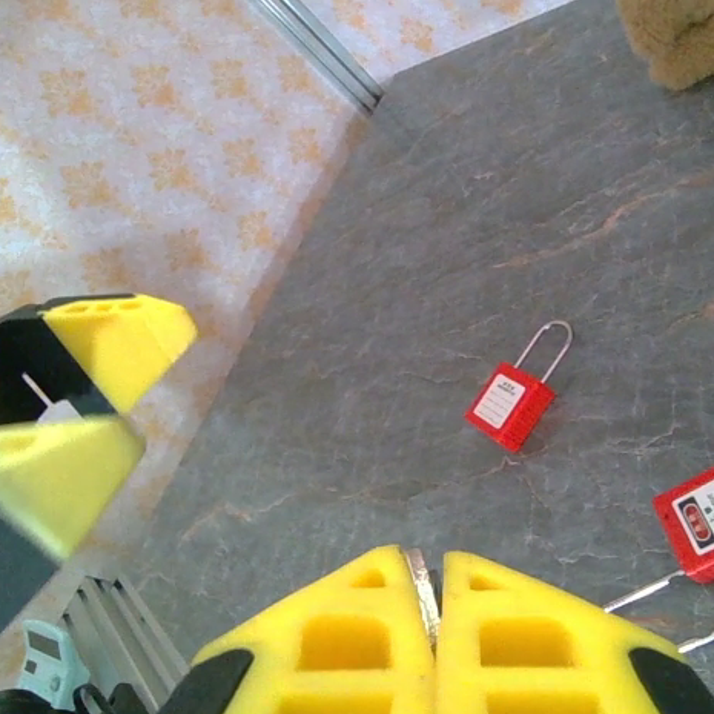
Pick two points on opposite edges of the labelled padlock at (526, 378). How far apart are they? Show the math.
Real span ≈ 3.9 cm
Edges: (502, 362), (553, 397)
Apparent span = √((553 − 502)² + (397 − 362)²) = 62 px
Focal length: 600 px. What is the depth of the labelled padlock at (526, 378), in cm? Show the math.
Distance from the camera = focal length × real span ÷ apparent span = 600 × 3.9 ÷ 62 = 37.7 cm
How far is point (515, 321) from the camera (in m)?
0.427
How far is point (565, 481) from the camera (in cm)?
33.9
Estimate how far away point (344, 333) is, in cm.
57.3
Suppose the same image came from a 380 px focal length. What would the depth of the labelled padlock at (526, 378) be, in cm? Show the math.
Distance from the camera = focal length × real span ÷ apparent span = 380 × 3.9 ÷ 62 = 23.9 cm
